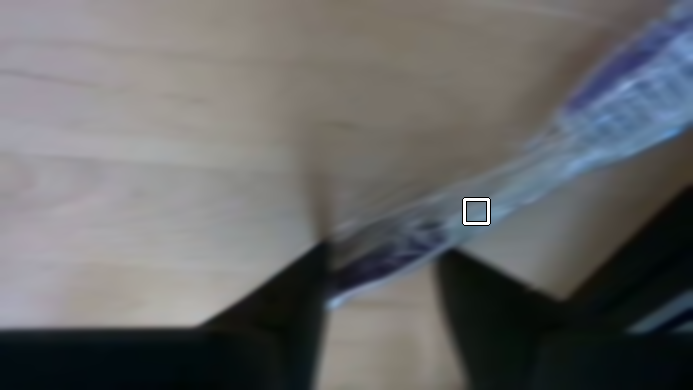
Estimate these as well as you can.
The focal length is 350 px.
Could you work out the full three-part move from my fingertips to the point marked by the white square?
right: 2.4 cm, up: 1.9 cm and back: 0.9 cm
